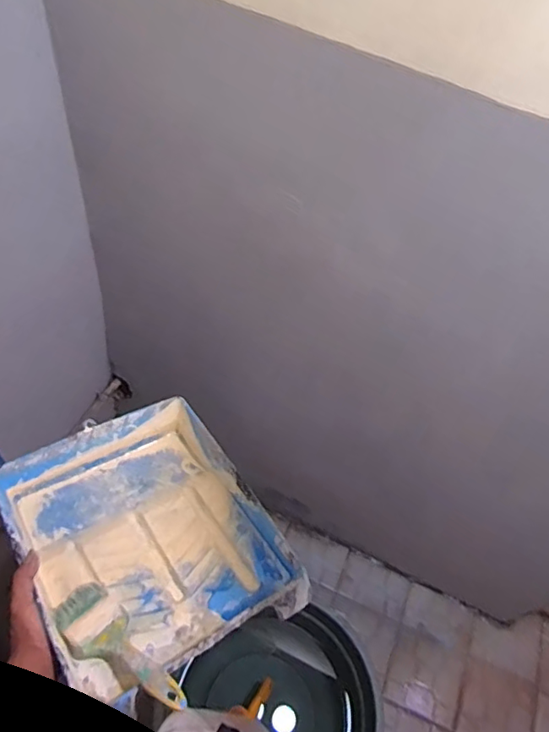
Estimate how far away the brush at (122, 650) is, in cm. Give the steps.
Opposite edges: (82, 585), (173, 709)
True span parallel to the image plane ≈ 17.4 cm
Span in pixels = sqrt((173 - 82)^2 + (709 - 585)^2) = 154 px
Focal length ≈ 530 px
Depth = focal length * true span / span in pixels = 530 * 17.4 / 154 = 59.9 cm
